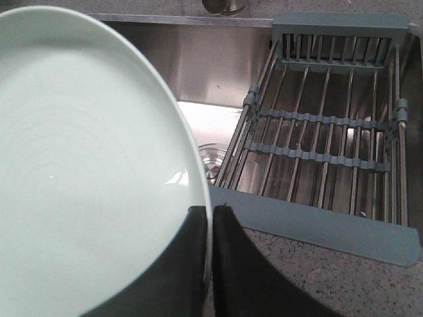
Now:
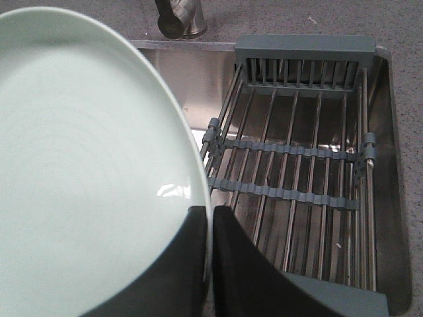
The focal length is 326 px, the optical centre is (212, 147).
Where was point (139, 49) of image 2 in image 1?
[179, 25]
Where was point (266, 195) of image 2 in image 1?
[300, 158]
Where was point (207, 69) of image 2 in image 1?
[243, 44]
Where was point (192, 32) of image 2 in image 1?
[231, 8]
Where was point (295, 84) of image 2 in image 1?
[327, 61]
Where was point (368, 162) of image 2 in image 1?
[400, 123]
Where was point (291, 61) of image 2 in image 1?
[326, 37]
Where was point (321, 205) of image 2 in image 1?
[352, 167]
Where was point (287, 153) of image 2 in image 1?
[319, 122]
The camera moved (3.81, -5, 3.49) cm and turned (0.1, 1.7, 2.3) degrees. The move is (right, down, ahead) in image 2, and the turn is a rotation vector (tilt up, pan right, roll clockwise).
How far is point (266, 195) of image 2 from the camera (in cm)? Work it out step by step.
Match in image 1: (300, 158)
Lens distortion: small
With the camera's turn undone = (300, 158) rotated by (-0.1, -1.7, -2.3) degrees = (290, 155)
Shift in y = 155 - 195 = -40 px
Pixels from centre = 155 - 147 = 8 px
Depth = (focal length * move down - pixels from centre * move ahead) / shift = (326 * (-5) - 8 * 3.49) / (-40) = (-1630 - 27.92) / (-40) = -1657.92 / (-40) = 41.4 cm
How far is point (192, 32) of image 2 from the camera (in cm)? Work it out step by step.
Match in image 1: (231, 8)
Lens distortion: small
With the camera's turn undone = (231, 8) rotated by (-0.1, -1.7, -2.3) degrees = (216, 8)
Shift in x = 216 - 192 = 24 px
Pixels from centre = 216 - 212 = 4 px
Depth = (focal length * move right - pixels from centre * move ahead) / shift = (326 * 3.81 - 4 * 3.49) / 24 = (1242.06 - 13.96) / 24 = 1228.1 / 24 = 51.2 cm
